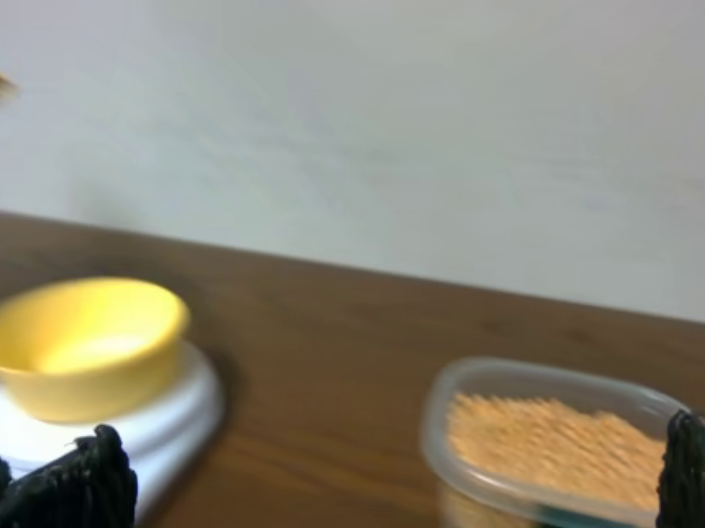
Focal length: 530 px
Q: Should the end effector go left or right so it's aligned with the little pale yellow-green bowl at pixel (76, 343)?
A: To line up with the little pale yellow-green bowl at pixel (76, 343), the gripper must shift left.
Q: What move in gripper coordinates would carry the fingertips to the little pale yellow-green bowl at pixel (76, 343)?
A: Measured from the fingertips in the gripper frame, the little pale yellow-green bowl at pixel (76, 343) lies 22.1 cm to the left, 11.7 cm down and 25.2 cm forward.
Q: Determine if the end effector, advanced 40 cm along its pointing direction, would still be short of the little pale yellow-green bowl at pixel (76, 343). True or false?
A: false
